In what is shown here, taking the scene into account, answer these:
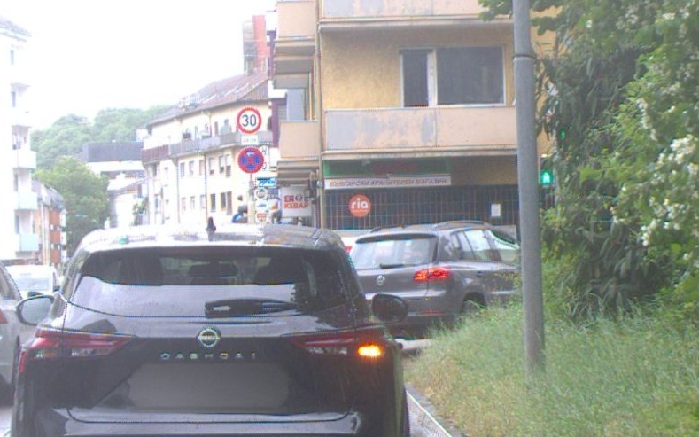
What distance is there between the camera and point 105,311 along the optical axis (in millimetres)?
13174

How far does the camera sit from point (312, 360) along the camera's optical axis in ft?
42.9

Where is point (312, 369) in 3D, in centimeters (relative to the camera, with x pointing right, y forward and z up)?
(-16, 1305, -64)

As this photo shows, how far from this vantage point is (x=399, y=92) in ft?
222

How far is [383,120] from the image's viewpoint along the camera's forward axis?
2619 inches

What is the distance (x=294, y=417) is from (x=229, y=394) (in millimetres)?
295

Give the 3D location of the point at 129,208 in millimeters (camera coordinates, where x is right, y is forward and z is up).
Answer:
(-946, 13085, 41)

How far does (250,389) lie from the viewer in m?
13.1

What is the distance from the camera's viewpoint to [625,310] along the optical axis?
957 inches

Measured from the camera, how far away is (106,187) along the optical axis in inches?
513

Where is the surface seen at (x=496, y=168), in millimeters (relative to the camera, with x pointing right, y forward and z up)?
(3266, 67764, 1095)

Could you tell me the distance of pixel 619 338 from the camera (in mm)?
21940

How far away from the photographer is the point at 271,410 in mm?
13072
